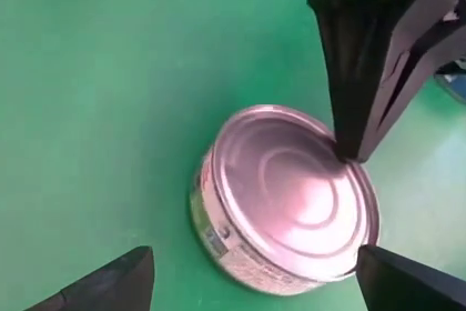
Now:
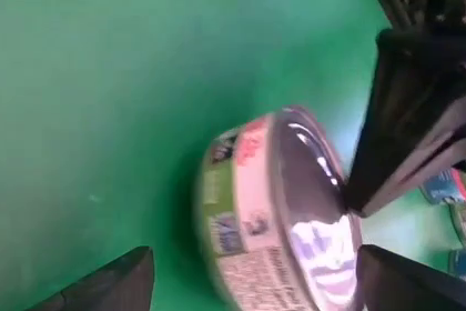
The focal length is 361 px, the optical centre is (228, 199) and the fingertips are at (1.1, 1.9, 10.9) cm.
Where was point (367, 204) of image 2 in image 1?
[359, 149]
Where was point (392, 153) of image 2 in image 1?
[363, 97]
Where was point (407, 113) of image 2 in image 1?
[362, 53]
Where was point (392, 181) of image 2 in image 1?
[372, 120]
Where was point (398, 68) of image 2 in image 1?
[339, 18]
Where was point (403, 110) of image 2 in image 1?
[356, 52]
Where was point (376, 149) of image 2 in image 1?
[347, 97]
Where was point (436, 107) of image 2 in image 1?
[383, 38]
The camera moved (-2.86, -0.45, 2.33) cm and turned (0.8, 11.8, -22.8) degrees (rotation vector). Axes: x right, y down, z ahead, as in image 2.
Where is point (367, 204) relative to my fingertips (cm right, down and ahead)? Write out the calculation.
Match in image 1: (359, 149)
Lens distortion: small
Without the rotation = (359, 149) rotated by (-0.8, -11.8, 22.8) degrees = (289, 194)
Shift in x = 289 - 367 = -78 px
Pixels from centre = 289 - 228 = 61 px
Depth = (focal length · move right - pixels from centre · move ahead) / shift = (361 · (-2.86) - 61 · 2.33) / (-78) = (-1032.46 - 142.13) / (-78) = -1174.59 / (-78) = 15.1 cm
Right of the camera = (x - centre x) · depth / focal length = (367 - 228) · 15.1 / 361 = 5.8 cm
Down from the camera = (y - centre y) · depth / focal length = (204 - 199) · 15.1 / 361 = 0.2 cm
Offset = (right, down, depth) - fingertips = (5.8, 0.2, 15.1) - (1.1, 1.9, 10.9) = (4.7, -1.7, 4.2) cm
Between the fingers? no
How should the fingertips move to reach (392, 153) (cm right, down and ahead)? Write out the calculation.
Match in image 1: (363, 97)
Lens distortion: small
Without the rotation = (363, 97) rotated by (-0.8, -11.8, 22.8) degrees = (310, 151)
Shift in x = 310 - 392 = -82 px
Pixels from centre = 310 - 228 = 82 px
Depth = (focal length · move right - pixels from centre · move ahead) / shift = (361 · (-2.86) - 82 · 2.33) / (-82) = (-1032.46 - 191.06) / (-82) = -1223.52 / (-82) = 14.9 cm
Right of the camera = (x - centre x) · depth / focal length = (392 - 228) · 14.9 / 361 = 6.8 cm
Down from the camera = (y - centre y) · depth / focal length = (153 - 199) · 14.9 / 361 = -1.9 cm
Offset = (right, down, depth) - fingertips = (6.8, -1.9, 14.9) - (1.1, 1.9, 10.9) = (5.7, -3.8, 4.0) cm
Between the fingers? no
